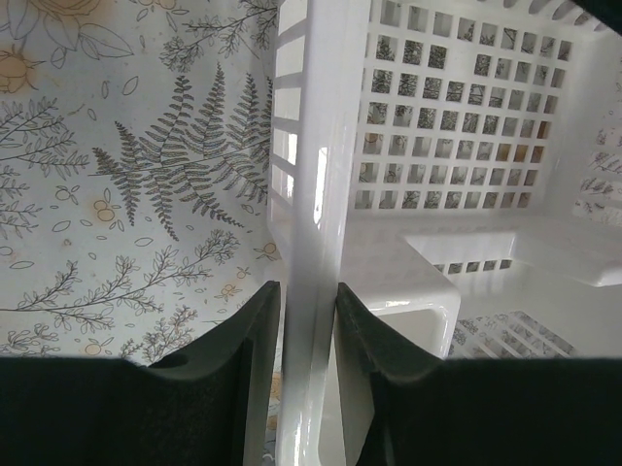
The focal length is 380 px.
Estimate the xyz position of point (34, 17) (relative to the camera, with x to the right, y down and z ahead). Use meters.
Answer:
(-0.138, -0.109, 0.184)

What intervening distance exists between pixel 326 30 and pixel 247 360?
87 mm

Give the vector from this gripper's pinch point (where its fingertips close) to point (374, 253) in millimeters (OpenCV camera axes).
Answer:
(40, -10, 79)

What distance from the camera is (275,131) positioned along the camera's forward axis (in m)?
0.230

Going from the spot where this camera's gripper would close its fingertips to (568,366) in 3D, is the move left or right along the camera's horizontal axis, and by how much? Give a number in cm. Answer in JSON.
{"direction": "right", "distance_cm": 2.7}

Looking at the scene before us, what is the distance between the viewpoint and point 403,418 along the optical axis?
4.8 cm

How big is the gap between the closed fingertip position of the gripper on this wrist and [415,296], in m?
0.070

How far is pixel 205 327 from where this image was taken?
0.894 ft

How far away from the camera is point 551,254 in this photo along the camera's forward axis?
11.37 inches

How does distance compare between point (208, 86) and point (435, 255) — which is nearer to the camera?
point (208, 86)

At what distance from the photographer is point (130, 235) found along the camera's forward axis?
233 millimetres

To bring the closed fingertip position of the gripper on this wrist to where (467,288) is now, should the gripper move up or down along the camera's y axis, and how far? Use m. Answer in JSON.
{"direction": "down", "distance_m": 0.026}

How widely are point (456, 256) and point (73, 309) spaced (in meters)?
0.276

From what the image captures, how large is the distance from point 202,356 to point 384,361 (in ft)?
0.116

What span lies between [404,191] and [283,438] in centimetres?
20.3

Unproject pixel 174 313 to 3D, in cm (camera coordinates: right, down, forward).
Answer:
(-9.7, 5.1, 26.0)

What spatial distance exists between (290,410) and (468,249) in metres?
0.223

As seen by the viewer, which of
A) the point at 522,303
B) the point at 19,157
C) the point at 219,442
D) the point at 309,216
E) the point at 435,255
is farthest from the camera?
the point at 522,303

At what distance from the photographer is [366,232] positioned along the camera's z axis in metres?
0.260

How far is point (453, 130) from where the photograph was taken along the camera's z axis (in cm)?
28.7

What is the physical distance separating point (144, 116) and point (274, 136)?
7.5 centimetres

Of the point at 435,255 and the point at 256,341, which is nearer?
the point at 256,341

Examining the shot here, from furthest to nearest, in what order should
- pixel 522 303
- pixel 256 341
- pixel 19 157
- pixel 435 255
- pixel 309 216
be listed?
pixel 522 303, pixel 435 255, pixel 19 157, pixel 309 216, pixel 256 341

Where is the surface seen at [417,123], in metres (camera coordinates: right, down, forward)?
(0.076, -0.085, 0.276)

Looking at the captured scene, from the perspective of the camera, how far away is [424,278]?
205mm

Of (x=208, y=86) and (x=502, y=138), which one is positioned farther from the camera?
(x=502, y=138)

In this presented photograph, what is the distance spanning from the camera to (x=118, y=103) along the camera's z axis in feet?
0.682
